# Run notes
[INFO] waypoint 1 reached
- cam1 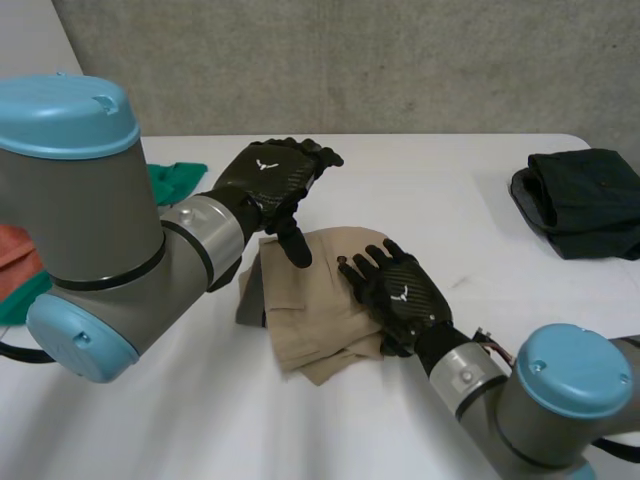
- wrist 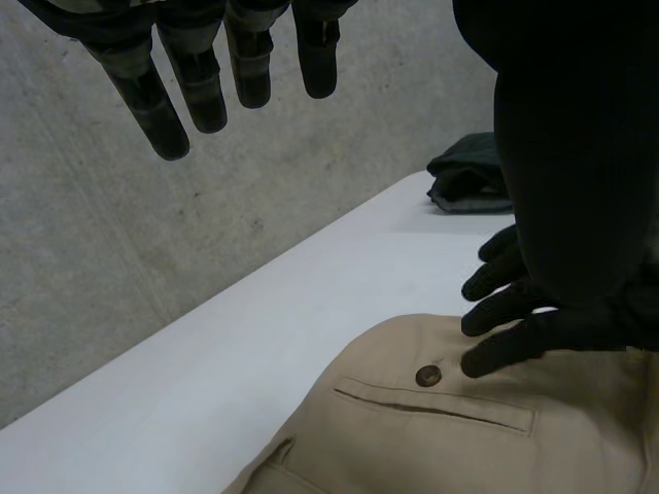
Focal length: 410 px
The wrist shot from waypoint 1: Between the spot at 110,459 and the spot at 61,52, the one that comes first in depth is the spot at 110,459.
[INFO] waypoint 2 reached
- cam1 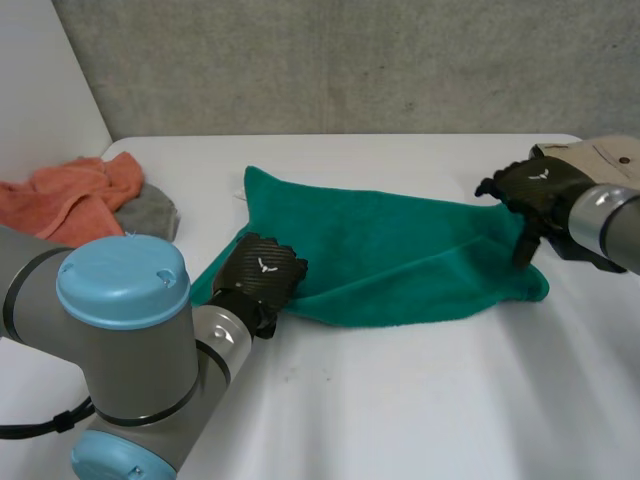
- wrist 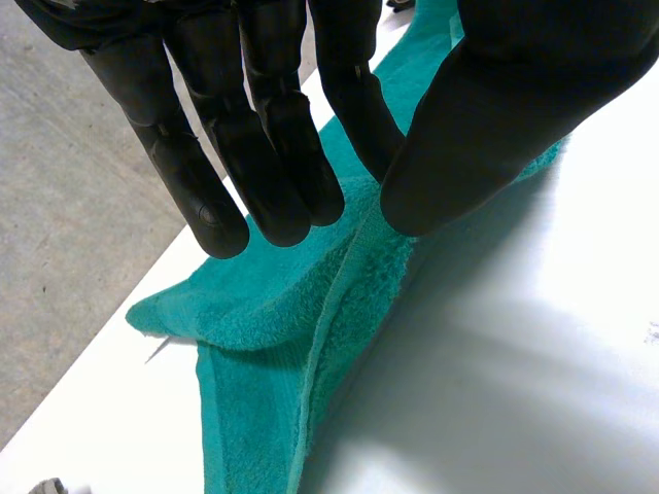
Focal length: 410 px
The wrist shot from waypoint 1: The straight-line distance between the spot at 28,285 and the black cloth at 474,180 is 644 millimeters.
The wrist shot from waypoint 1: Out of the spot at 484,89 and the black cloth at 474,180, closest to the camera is the black cloth at 474,180.
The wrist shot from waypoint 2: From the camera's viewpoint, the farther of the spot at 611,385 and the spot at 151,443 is the spot at 151,443.
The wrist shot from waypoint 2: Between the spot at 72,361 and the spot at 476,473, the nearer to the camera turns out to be the spot at 476,473.
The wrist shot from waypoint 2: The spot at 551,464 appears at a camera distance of 143 millimeters.
